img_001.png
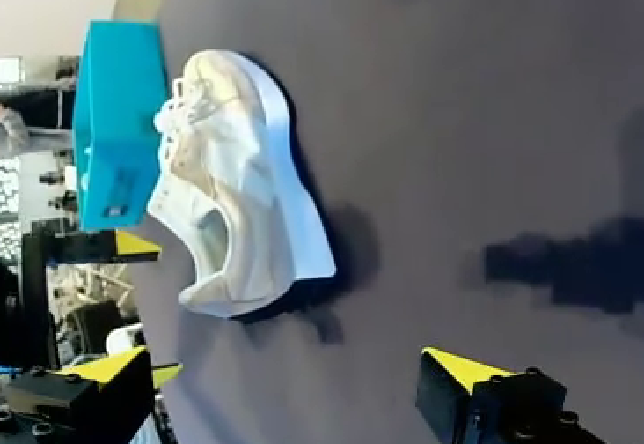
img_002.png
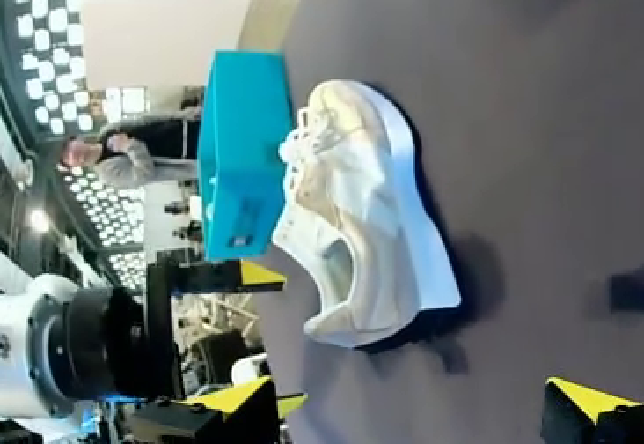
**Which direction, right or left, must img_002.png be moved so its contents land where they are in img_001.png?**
left

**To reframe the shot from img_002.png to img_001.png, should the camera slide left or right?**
right

